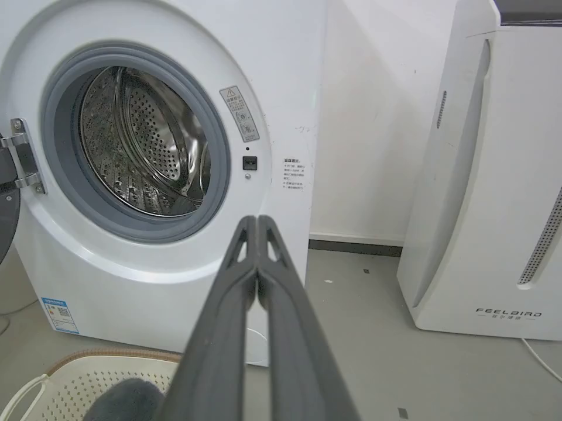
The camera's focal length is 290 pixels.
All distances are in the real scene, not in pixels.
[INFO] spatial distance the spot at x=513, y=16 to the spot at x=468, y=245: 40.6 cm
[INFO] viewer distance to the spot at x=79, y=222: 51.9 cm
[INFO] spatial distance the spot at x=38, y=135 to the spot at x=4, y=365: 56.8 cm
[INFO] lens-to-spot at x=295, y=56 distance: 35.5 cm
